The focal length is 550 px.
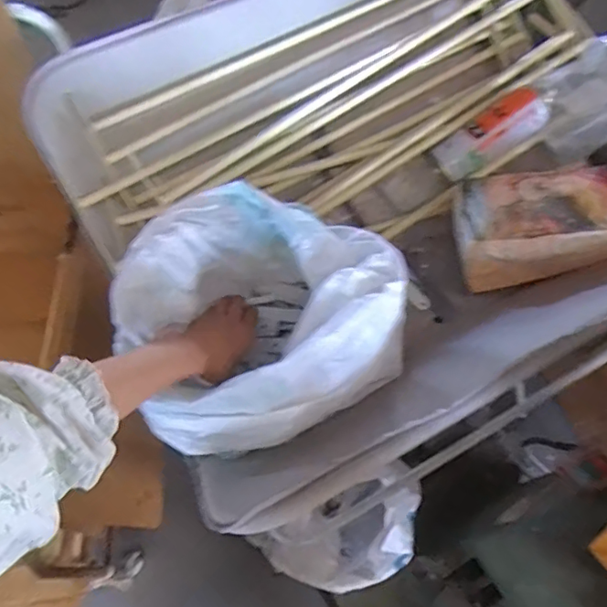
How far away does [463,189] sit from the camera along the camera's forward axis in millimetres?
716

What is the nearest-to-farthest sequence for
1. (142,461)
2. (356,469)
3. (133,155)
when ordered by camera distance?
(356,469)
(133,155)
(142,461)

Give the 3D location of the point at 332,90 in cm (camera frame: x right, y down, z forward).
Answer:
(4.0, -29.9, 76.5)

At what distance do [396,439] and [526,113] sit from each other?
1.704 ft

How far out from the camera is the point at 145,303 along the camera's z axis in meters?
0.558

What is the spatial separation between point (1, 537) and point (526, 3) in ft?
3.181

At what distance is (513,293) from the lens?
0.717 metres

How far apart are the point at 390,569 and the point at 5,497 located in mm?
875

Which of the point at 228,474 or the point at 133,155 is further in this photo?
the point at 133,155

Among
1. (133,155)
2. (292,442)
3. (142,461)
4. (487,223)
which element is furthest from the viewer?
(142,461)

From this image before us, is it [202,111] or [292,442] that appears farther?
[202,111]

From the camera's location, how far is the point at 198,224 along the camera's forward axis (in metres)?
0.568

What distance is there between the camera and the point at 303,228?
0.565m

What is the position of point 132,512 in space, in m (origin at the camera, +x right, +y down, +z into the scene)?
(-0.315, 0.384, 1.004)

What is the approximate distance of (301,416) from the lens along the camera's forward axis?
52.9 centimetres

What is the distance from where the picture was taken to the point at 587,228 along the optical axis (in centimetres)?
62.4

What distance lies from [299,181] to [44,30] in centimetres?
48.2

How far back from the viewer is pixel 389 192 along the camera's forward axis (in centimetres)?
81.4

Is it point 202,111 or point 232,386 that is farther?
point 202,111

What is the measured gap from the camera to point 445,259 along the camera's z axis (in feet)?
2.557

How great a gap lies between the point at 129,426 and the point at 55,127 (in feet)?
1.715

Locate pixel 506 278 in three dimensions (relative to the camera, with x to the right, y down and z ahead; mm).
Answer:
(256, -32, 686)

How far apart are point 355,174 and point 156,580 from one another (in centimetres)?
102.4
